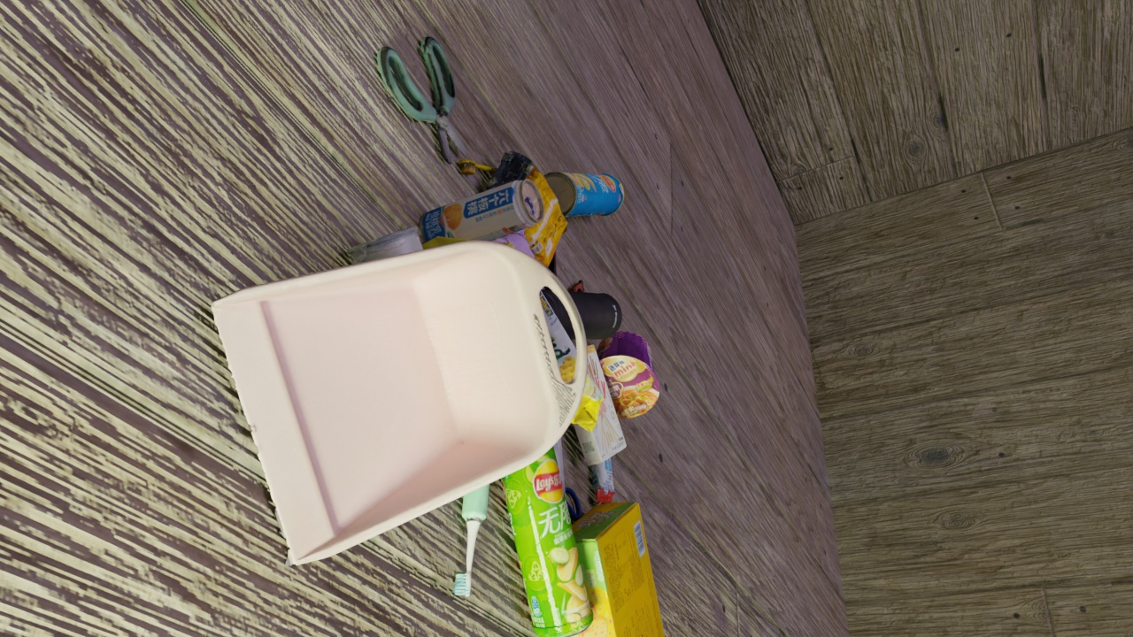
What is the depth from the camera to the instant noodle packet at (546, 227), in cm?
112.6
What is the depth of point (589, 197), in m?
1.245
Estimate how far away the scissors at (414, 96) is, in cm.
99.3
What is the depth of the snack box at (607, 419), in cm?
112.9
